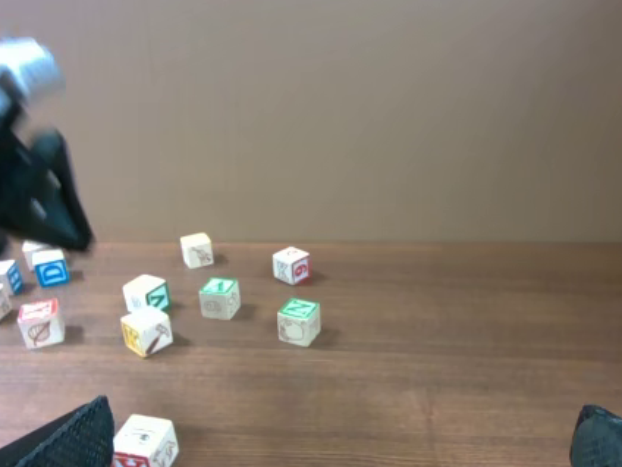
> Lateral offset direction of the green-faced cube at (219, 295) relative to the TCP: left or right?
Left
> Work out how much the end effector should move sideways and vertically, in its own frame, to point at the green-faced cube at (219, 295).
12.1 cm to the left; 15.6 cm down
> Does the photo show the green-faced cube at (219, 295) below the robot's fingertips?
No
